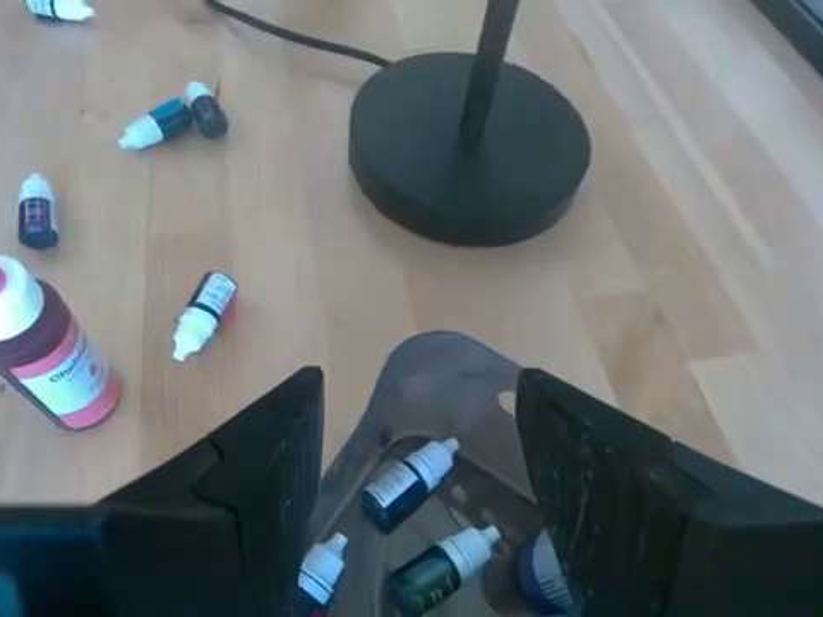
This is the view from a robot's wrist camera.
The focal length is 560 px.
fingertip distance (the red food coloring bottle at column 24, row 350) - 156 mm
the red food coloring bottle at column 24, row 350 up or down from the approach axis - down
